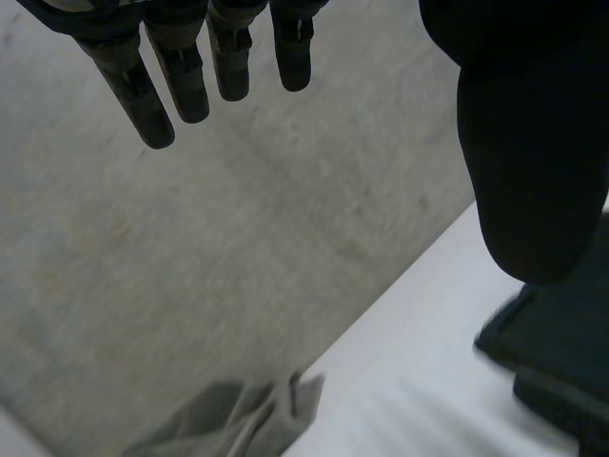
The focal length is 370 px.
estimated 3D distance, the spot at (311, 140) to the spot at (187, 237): 29 cm.
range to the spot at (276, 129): 71 cm.
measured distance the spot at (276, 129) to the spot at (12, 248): 49 cm.
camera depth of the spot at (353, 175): 73 cm.
